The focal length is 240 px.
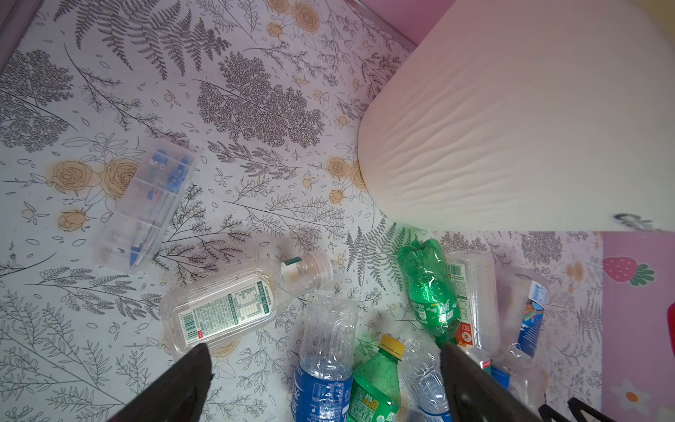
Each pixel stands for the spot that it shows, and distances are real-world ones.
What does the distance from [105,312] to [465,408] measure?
29.7cm

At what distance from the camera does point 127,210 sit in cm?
22.4

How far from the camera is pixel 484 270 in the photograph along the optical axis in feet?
1.099

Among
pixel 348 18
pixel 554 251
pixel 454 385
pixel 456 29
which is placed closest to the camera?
pixel 454 385

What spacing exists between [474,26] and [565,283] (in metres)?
0.629

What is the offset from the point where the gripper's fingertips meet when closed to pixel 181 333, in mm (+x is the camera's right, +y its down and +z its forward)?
(-121, 36, 104)

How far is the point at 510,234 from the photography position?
47.7 cm

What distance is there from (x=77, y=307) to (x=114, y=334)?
0.039 metres

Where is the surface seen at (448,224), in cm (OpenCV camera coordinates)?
(14.5, 0.3, 28.3)

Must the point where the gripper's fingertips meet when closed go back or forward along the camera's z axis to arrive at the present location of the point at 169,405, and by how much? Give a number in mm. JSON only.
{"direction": "back", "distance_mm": 25}

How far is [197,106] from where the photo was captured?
0.271m

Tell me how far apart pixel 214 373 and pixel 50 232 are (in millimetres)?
199

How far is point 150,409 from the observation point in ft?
0.207

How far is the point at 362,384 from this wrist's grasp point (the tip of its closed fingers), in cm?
22.9

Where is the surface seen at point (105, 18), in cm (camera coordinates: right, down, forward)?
(-22.9, -19.7, 24.4)

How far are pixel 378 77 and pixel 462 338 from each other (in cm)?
39.2

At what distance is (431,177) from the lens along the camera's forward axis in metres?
0.238

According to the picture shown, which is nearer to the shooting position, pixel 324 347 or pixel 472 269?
pixel 324 347

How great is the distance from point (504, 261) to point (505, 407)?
501 mm

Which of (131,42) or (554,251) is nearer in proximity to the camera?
(131,42)

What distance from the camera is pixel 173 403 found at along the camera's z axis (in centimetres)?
7.0

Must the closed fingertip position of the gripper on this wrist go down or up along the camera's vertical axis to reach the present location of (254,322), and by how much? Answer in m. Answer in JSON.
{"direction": "down", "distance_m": 0.037}

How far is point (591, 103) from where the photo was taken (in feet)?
0.404

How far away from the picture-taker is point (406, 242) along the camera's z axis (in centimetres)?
37.2

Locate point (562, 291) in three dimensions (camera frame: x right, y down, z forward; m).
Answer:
(0.530, 0.146, 0.531)

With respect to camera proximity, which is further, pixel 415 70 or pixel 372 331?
pixel 372 331

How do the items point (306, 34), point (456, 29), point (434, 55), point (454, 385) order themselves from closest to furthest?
point (454, 385)
point (456, 29)
point (434, 55)
point (306, 34)
